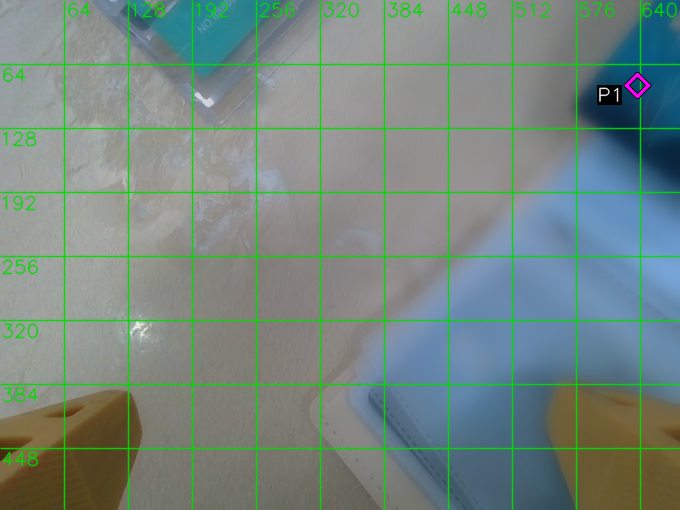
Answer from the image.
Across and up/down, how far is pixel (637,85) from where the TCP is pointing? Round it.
3 inches right; 3 inches up
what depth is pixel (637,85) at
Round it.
Around 4 inches
